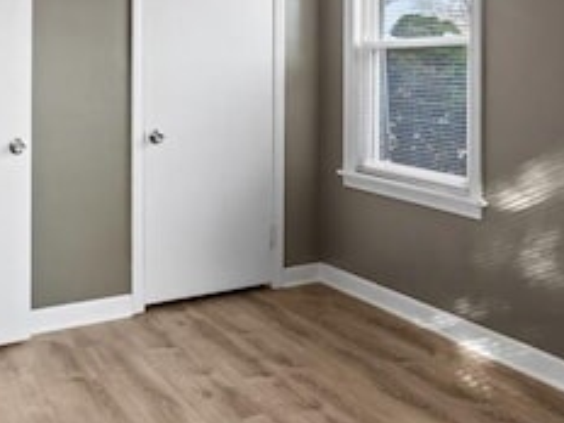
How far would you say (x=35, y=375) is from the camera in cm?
330

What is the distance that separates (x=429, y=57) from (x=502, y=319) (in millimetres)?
1352

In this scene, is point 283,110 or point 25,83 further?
point 283,110

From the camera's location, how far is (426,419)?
9.69 feet

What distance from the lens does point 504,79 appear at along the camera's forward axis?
10.8 feet

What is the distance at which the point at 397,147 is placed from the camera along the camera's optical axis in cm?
411

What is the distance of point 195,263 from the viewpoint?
4.23 m

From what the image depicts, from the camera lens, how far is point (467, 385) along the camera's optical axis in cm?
324

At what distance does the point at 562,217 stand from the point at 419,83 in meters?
1.13

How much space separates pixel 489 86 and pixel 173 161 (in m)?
1.74

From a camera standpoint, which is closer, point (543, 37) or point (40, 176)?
point (543, 37)

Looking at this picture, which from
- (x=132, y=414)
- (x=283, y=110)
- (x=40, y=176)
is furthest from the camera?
(x=283, y=110)

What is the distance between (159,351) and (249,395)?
629mm

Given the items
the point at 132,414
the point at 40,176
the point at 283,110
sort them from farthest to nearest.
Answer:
the point at 283,110, the point at 40,176, the point at 132,414

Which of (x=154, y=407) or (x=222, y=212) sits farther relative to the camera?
(x=222, y=212)

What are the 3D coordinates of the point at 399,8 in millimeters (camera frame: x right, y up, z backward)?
(653, 1130, -3933)

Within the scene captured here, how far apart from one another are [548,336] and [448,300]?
0.59m

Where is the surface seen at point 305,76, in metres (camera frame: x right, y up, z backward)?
(0.14, 0.84, -4.43)

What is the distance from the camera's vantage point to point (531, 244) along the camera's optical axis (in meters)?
3.27

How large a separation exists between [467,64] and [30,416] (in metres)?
2.46

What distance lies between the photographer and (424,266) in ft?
12.7

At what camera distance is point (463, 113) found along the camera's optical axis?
3618mm

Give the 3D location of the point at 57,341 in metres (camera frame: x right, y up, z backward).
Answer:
(-1.10, -0.61, -3.68)
